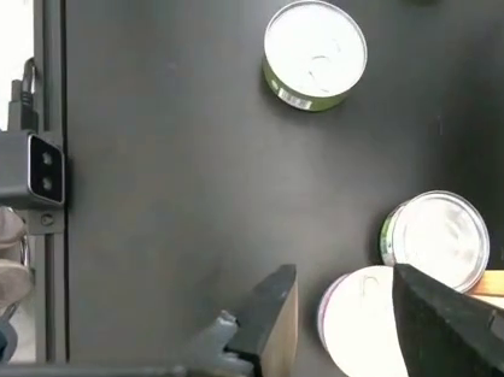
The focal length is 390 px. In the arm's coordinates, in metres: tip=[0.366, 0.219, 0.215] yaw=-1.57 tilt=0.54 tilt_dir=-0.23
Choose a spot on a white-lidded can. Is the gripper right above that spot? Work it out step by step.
White-lidded can: pixel (361, 328)
Where the gripper would land: (284, 281)
Gap right in the picture ≈ 0.052 m
Gap up in the picture ≈ -0.033 m
Picture right, in the arm's axes = (cos(yaw), sin(yaw)) = (cos(-1.57), sin(-1.57)) = (0.001, -1.000)
Picture up, in the arm's axes = (-sin(yaw), cos(yaw)) = (1.000, 0.001)
Move = gap right * picture right + gap up * picture up = 0.052 * (0.001, -1.000) + (-0.033) * (1.000, 0.001) = (-0.033, -0.052) m
Target = tip + move = (0.366, 0.219) + (-0.033, -0.052) = (0.333, 0.167) m
Length of the move = sqrt((-0.033)^2 + (-0.052)^2) = 0.062 m
Lined up (within 0.02 m)? 0.062 >= 0.02, so no
